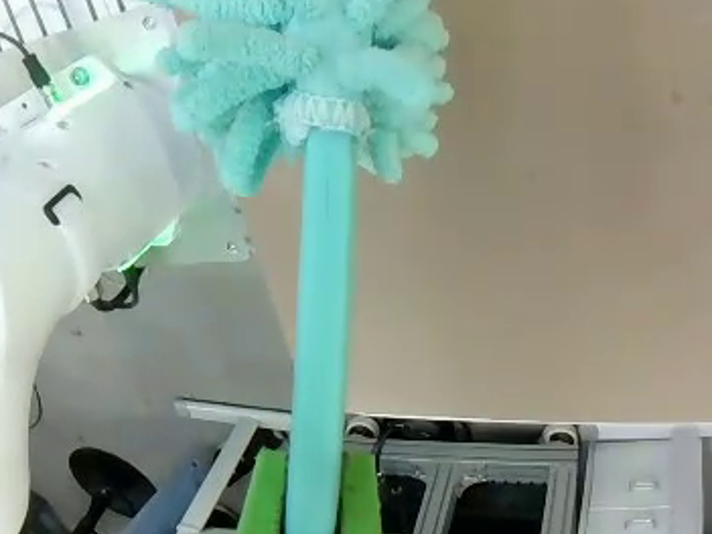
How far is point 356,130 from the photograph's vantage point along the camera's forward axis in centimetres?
13.8

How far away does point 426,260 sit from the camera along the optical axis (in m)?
0.44

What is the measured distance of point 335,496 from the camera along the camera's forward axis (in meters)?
0.13

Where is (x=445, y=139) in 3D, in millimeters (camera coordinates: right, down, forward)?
(49, -68, 389)

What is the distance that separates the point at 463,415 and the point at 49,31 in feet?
1.51

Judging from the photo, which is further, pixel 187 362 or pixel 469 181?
pixel 187 362

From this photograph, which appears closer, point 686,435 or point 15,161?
point 15,161

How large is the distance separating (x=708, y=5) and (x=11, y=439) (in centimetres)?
45.9

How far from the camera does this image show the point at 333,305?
0.13 m

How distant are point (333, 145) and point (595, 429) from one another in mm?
1626

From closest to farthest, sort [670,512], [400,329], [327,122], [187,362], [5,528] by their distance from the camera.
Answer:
[327,122] < [5,528] < [400,329] < [670,512] < [187,362]

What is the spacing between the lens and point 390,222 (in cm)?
42.9

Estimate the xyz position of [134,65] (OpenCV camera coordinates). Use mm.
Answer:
(-177, -165, 563)

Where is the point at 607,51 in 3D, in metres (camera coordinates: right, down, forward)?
(0.125, -0.104, 0.337)

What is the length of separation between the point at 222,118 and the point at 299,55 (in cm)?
2.1

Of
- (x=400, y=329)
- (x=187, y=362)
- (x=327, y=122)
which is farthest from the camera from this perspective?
(x=187, y=362)

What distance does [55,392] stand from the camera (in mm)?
2195

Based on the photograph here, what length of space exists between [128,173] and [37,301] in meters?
0.13

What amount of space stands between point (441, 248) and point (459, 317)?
50 millimetres

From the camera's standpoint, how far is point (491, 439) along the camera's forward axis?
1.71 m

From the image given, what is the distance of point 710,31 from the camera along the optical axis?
0.32 m

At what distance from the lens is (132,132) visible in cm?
54.0

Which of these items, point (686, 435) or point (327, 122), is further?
point (686, 435)
